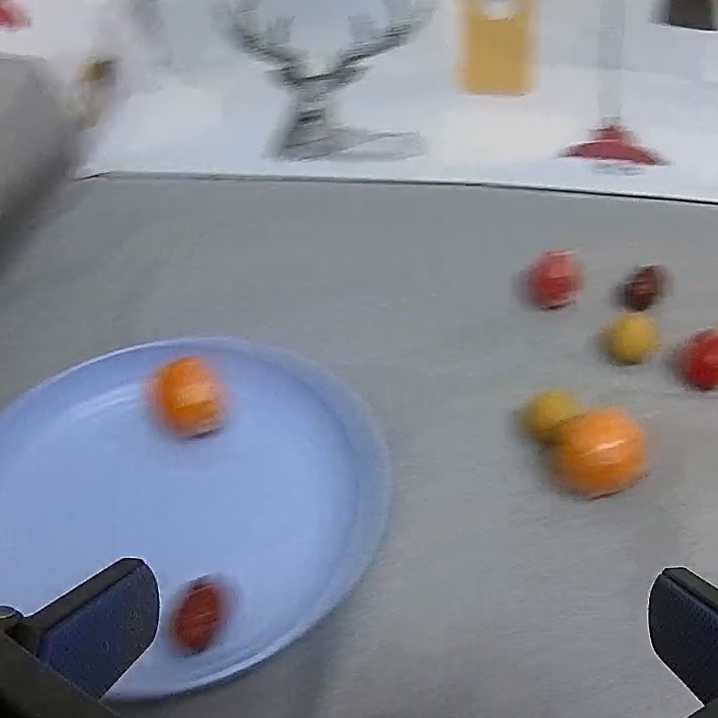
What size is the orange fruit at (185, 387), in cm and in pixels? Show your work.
Physical span ≈ 3.9 cm
Endpoints: (181, 358), (192, 436)
Apparent span = sqrt((192 - 181)^2 + (436 - 358)^2) = 79 px
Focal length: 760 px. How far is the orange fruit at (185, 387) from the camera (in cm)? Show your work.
Distance from the camera = focal length * physical span / apparent span = 760 * 3.9 / 79 = 37.5 cm
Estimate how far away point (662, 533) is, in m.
0.322
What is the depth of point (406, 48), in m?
0.609
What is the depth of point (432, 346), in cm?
42.1
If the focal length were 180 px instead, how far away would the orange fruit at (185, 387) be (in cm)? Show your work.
Distance from the camera = focal length * physical span / apparent span = 180 * 3.9 / 79 = 8.9 cm
